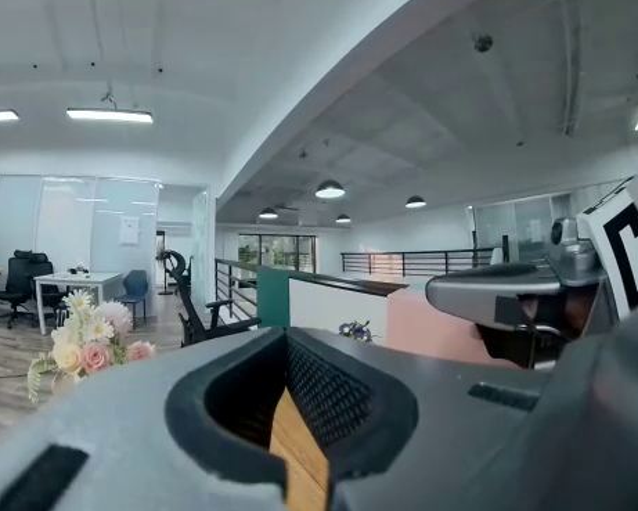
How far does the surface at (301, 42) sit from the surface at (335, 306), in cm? 189.9 centimeters
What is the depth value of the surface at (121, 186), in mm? 2443 millimeters
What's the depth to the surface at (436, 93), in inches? 105.8 inches
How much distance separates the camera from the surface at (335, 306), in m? 0.961 meters
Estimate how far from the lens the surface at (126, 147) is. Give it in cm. 239.3 centimeters
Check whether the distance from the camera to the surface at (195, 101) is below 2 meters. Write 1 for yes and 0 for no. 0
